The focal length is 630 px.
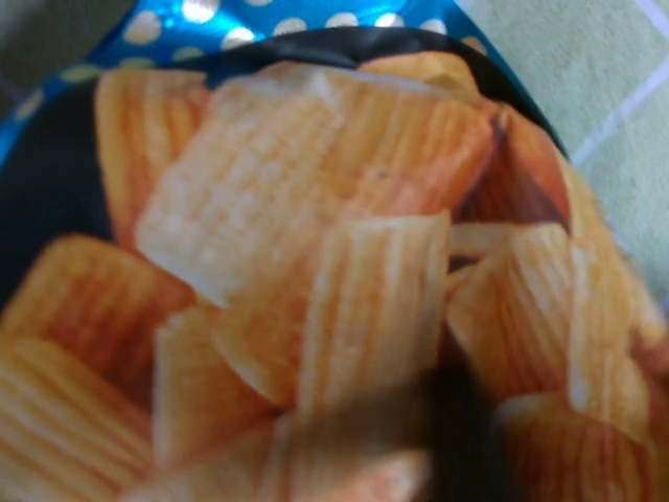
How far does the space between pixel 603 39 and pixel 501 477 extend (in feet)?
0.488

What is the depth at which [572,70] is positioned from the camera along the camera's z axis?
184 millimetres

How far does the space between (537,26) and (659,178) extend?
0.190ft

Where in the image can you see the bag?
[314,272]

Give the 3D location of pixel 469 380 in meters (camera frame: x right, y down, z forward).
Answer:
(0.020, 0.017, 0.089)

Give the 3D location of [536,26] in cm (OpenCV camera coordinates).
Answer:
(5.9, -6.6, 18.2)

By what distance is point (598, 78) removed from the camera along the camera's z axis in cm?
18.4

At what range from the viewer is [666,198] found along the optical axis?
0.191m

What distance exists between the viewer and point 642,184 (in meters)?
0.190

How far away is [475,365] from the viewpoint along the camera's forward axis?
0.294 ft

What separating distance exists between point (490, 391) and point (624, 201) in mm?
128

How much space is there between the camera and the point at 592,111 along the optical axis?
18.6 cm

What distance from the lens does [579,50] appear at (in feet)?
0.599

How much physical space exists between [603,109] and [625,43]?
19 mm

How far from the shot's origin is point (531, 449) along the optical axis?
8.4cm
